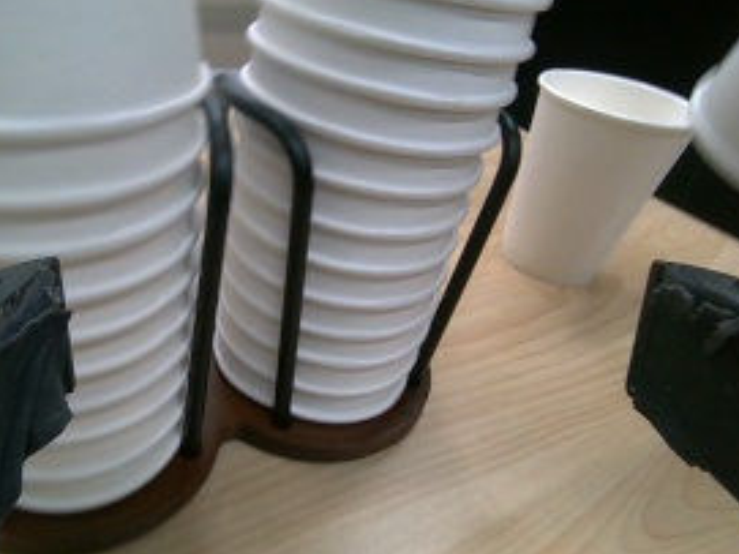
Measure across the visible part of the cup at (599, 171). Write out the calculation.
Real size ≈ 13.0 cm
Edges: (573, 284), (622, 77)
Size in pixels = √((622 - 573)² + (284 - 77)²) = 213 px
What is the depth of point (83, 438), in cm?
16.9
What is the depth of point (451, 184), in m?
0.183
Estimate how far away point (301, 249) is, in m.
0.183
